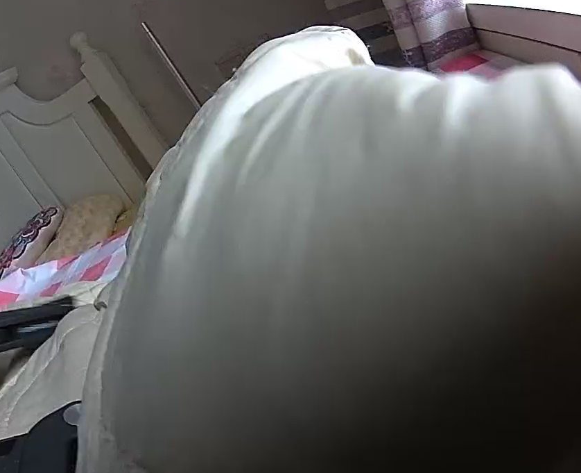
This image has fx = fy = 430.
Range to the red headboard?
no red headboard visible
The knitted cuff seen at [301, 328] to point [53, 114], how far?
no knitted cuff in this image
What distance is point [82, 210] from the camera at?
about 120.9 centimetres
